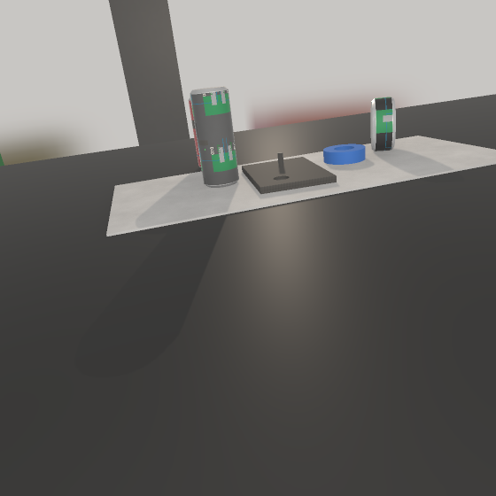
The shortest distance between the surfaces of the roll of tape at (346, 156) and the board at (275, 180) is 0.027 m.
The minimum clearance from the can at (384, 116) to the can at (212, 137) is 0.228 m.
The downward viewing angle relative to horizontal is 23°.
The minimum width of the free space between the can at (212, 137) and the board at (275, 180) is 0.014 m.
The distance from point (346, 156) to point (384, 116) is 0.091 m.
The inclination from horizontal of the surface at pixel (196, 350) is 0°.
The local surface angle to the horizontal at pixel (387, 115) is 64°.
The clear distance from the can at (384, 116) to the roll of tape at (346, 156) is 0.018 m.
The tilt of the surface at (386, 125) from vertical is 6°.
